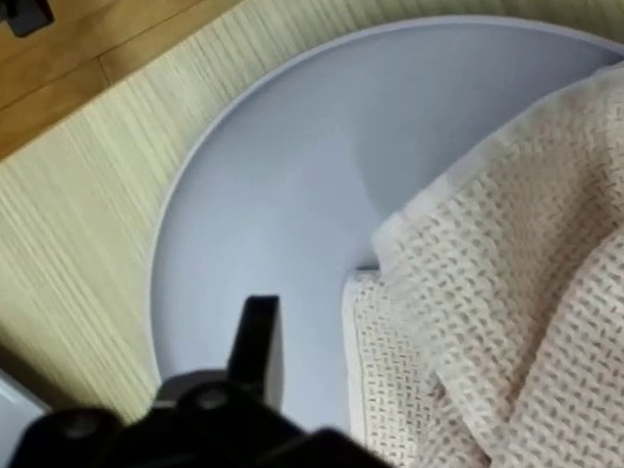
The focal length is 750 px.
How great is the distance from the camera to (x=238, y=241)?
0.994ft

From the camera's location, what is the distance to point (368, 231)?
282 mm

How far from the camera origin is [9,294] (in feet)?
1.183

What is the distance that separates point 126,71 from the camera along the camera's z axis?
114.3 centimetres

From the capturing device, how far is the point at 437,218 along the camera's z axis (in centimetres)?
22.2

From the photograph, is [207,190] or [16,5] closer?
[207,190]

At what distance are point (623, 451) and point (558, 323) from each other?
42mm

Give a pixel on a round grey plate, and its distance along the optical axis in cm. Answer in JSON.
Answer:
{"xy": [264, 215], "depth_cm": 29.5}

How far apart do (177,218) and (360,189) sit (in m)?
0.080

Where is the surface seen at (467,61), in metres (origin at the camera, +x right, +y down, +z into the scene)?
(0.052, -0.057, 0.247)

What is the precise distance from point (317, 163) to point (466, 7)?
7.7 cm

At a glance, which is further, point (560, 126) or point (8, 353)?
point (8, 353)

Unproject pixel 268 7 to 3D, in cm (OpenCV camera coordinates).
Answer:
(-1.5, -8.1, 27.1)

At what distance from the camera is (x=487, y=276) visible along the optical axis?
0.221 metres

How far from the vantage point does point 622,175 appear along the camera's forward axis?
0.762 ft

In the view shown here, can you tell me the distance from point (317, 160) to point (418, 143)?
0.129 feet

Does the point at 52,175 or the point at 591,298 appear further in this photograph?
the point at 52,175

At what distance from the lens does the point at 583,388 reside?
0.711 ft
